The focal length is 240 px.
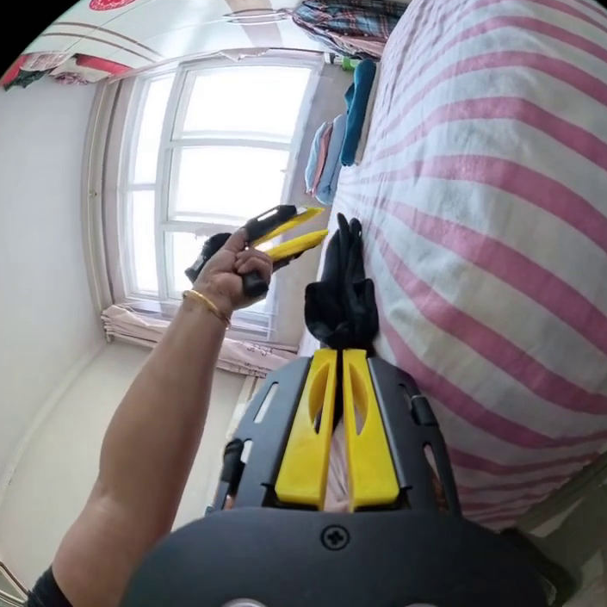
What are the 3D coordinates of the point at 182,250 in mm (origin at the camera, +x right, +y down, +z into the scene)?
(-1861, -860, 3573)

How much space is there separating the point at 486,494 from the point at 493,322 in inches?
8.60

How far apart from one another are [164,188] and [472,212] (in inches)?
155.46

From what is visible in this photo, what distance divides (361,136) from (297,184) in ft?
6.642

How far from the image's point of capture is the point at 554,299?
9.2 cm

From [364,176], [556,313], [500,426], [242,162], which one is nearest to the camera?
[556,313]

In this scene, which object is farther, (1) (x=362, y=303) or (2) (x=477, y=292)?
(1) (x=362, y=303)

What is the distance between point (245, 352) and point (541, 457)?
357.2 cm

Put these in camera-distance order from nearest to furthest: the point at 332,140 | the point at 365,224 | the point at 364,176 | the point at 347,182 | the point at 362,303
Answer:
the point at 362,303 < the point at 365,224 < the point at 364,176 < the point at 347,182 < the point at 332,140

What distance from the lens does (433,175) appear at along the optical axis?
0.592 ft

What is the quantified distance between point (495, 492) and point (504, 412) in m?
0.152

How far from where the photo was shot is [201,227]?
3.390 metres

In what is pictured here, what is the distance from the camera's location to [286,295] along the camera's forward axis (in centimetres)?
334.2

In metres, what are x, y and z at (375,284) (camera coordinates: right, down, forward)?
(0.092, -0.026, 0.304)

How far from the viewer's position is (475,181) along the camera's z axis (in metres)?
0.127

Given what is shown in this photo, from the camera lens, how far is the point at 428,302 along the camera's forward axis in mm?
168

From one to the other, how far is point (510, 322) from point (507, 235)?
0.176 feet

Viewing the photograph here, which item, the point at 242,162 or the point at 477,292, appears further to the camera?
the point at 242,162

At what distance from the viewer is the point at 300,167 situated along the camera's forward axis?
2.632 meters

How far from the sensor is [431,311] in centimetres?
16.3

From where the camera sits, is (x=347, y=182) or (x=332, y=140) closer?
(x=347, y=182)

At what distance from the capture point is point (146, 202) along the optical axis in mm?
3196

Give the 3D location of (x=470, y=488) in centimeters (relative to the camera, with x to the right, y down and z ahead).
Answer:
(17.0, 18.5, 16.0)
